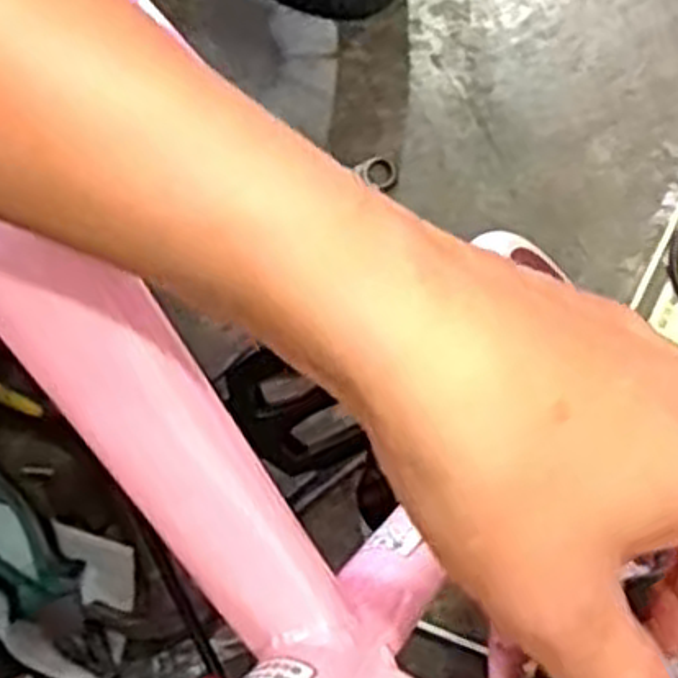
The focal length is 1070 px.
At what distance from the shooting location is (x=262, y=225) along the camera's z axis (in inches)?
8.55

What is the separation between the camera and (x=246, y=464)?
1.105 feet

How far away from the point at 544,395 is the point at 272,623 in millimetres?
143

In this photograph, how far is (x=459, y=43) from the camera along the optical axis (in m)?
0.819

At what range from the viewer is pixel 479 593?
0.236 m

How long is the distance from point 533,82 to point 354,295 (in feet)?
2.101

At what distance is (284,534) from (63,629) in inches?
18.88

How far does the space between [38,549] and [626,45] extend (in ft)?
1.869

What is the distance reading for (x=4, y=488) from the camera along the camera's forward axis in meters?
0.798

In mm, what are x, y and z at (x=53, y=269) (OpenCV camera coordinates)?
(-80, -21, 316)

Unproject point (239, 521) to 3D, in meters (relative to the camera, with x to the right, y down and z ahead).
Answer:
(-0.029, 0.055, 0.335)

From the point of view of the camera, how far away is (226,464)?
1.102ft

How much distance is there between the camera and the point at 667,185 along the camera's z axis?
77.7 cm

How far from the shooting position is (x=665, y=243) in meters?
0.771

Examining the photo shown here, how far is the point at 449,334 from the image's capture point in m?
0.219

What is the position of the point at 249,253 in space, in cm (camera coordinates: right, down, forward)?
(-1.7, -1.8, 21.8)
